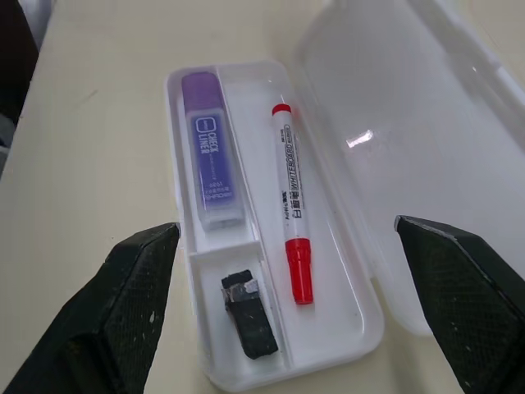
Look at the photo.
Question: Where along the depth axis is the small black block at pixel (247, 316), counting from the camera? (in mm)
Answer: It's 151 mm away.

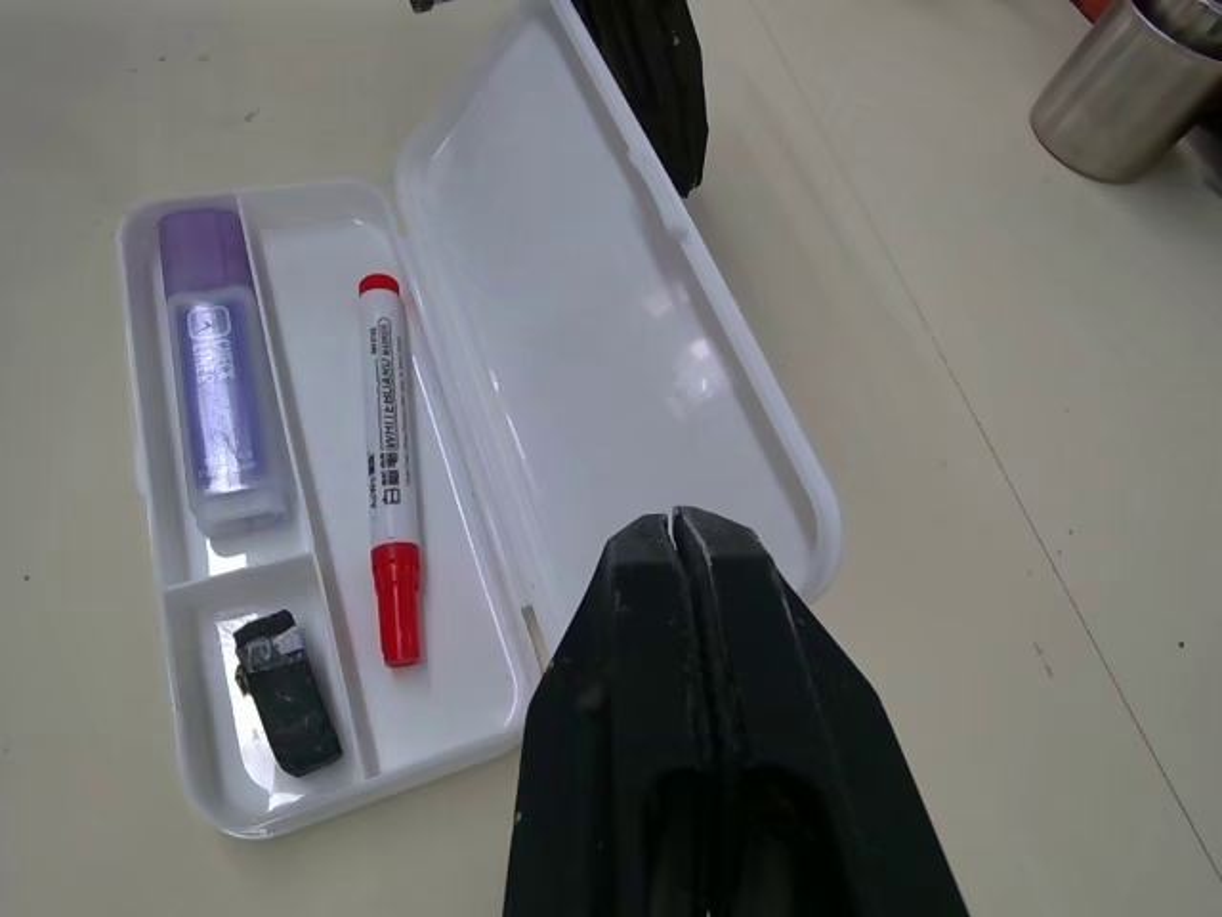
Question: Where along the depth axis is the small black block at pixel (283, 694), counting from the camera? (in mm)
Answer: It's 186 mm away.

